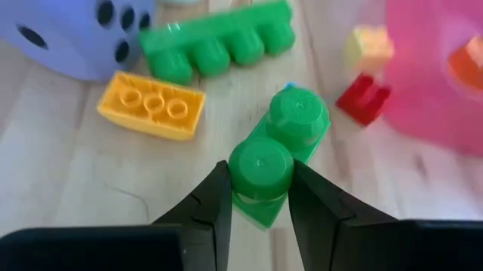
[request] When painting this scene from back to front, would the yellow brick at column 151, row 105 be painted before the small green two-stud brick at column 279, row 150?
A: no
B: yes
[reply] B: yes
[request] If the arm must grab whichever item is horizontally nearer the right edge of the image, which does it take, the yellow brick at column 151, row 105 or the small green two-stud brick at column 279, row 150?
A: the yellow brick
B: the small green two-stud brick
[reply] B: the small green two-stud brick
[request] Was the camera aimed too far left to have the yellow brick at column 151, row 105 centred?
A: yes
B: no
[reply] B: no
[request] A laser rangefinder at the camera fires one pulse that strikes both the small green two-stud brick at column 279, row 150 and the yellow brick at column 151, row 105. Does the reflection off the small green two-stud brick at column 279, row 150 come back later?
A: yes
B: no
[reply] B: no
